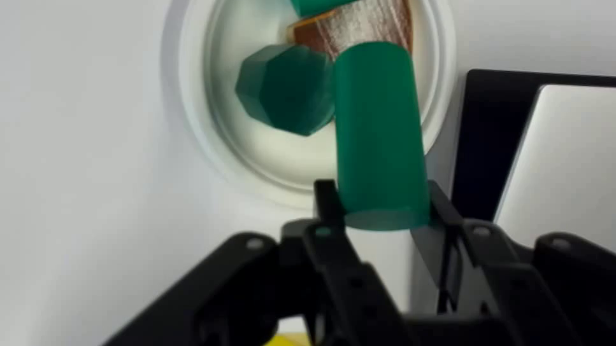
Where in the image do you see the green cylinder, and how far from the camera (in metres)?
(381,133), 0.153 metres

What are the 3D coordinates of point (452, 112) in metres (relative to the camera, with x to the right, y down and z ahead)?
(0.088, -0.037, 0.287)

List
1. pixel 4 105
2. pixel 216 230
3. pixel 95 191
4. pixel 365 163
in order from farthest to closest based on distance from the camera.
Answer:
pixel 216 230, pixel 95 191, pixel 4 105, pixel 365 163

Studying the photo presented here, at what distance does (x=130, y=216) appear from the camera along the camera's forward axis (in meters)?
0.229

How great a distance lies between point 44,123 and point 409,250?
220 mm

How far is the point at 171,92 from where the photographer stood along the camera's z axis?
22.1 centimetres

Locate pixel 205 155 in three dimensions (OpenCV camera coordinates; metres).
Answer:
(-0.052, -0.009, 0.235)

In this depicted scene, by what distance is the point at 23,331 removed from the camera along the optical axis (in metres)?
0.223

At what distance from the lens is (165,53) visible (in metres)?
0.216

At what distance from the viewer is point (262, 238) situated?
122mm

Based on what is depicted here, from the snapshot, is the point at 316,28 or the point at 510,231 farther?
the point at 510,231

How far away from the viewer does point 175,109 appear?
22.4cm

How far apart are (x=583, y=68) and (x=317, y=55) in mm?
214

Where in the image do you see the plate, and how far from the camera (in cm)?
(278, 154), 24.7 cm

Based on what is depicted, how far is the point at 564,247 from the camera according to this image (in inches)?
4.76

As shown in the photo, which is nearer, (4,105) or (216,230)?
(4,105)

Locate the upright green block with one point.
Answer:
(285, 89)

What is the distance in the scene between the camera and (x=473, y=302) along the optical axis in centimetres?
11.1

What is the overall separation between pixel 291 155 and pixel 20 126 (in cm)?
12.8

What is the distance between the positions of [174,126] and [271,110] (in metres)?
0.057
